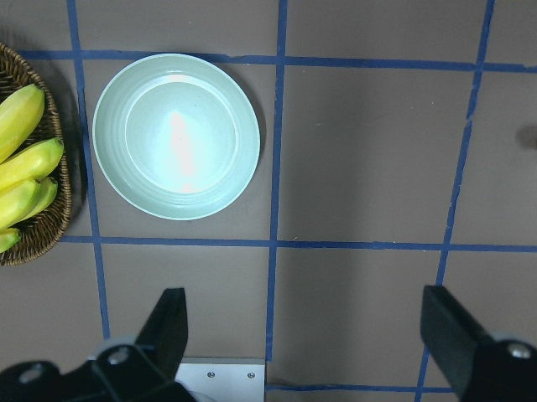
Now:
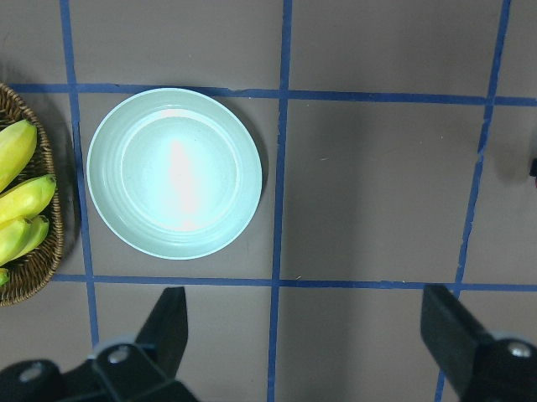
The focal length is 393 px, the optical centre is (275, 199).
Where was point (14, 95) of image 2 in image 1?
[22, 61]
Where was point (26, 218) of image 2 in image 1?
[36, 178]
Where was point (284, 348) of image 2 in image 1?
[282, 306]
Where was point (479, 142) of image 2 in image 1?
[468, 108]
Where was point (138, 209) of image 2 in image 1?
[142, 173]
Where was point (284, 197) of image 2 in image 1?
[281, 161]
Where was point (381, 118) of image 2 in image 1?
[374, 84]
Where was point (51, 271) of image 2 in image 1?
[60, 231]
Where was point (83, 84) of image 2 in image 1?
[87, 50]
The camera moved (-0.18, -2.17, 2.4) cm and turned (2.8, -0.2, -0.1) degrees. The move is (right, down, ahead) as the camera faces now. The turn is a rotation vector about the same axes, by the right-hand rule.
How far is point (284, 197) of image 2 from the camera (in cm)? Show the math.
Match in image 1: (281, 161)
Lens distortion: small
With the camera's turn undone = (281, 161) rotated by (-2.8, 0.2, 0.1) degrees = (282, 180)
Shift in y = 180 - 197 = -17 px
Pixels from centre = 180 - 199 = -19 px
Depth = (focal length * move down - pixels from centre * move ahead) / shift = (393 * (-2.17) - (-19) * 2.4) / (-17) = (-852.81 - (-45.6)) / (-17) = -807.21 / (-17) = 47.5 cm
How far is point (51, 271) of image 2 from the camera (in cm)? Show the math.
Match in image 1: (60, 231)
Lens distortion: small
With the camera's turn undone = (60, 231) rotated by (-2.8, 0.2, 0.1) degrees = (61, 250)
Shift in y = 250 - 271 = -21 px
Pixels from centre = 250 - 199 = 51 px
Depth = (focal length * move down - pixels from centre * move ahead) / shift = (393 * (-2.17) - 51 * 2.4) / (-21) = (-852.81 - 122.4) / (-21) = -975.21 / (-21) = 46.4 cm
